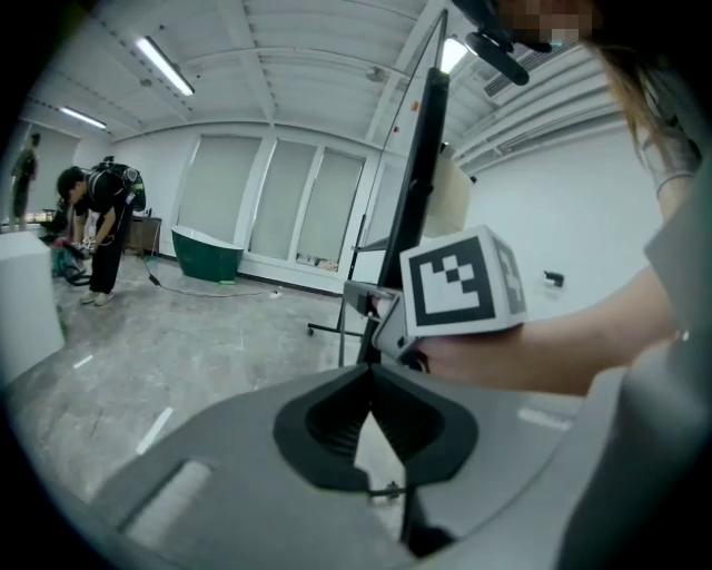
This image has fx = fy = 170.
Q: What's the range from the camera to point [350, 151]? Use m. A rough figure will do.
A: approximately 2.4m
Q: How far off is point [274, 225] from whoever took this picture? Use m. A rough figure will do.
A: approximately 2.5m
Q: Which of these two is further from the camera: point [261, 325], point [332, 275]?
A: point [332, 275]
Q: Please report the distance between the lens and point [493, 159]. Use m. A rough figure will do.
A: approximately 1.5m
